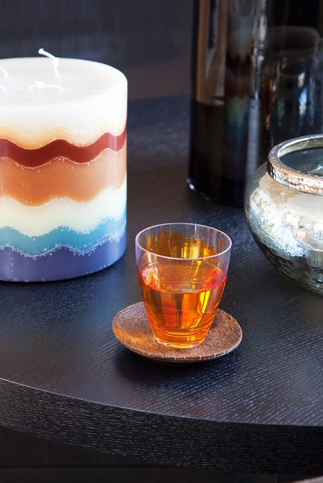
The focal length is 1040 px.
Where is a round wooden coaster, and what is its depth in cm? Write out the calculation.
Pixel: (152, 349)
Endpoints: (113, 331), (239, 343)
Apparent size = sqrt((239 - 113)^2 + (343 - 331)^2) = 127 px
True size: about 10.3 cm
Depth = focal length * true size / apparent size = 1040 * 10.3 / 127 = 84.3 cm
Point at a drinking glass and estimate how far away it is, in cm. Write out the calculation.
Pixel: (182, 279)
Endpoints: (180, 347), (184, 223)
Apparent size = sqrt((184 - 180)^2 + (347 - 223)^2) = 124 px
True size: about 10.0 cm
Depth = focal length * true size / apparent size = 1040 * 10.0 / 124 = 83.9 cm
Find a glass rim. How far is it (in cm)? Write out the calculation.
Pixel: (182, 258)
Endpoints: (134, 239), (231, 244)
Apparent size = sqrt((231 - 134)^2 + (244 - 239)^2) = 97 px
True size: about 7.9 cm
Depth = focal length * true size / apparent size = 1040 * 7.9 / 97 = 84.7 cm
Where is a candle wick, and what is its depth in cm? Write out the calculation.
Pixel: (43, 86)
Endpoints: (27, 86), (61, 86)
Apparent size = 61 - 27 = 34 px
True size: about 3.1 cm
Depth = focal length * true size / apparent size = 1040 * 3.1 / 34 = 94.8 cm
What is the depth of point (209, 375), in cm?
82.0
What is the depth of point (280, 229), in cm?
89.9
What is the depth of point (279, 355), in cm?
84.9
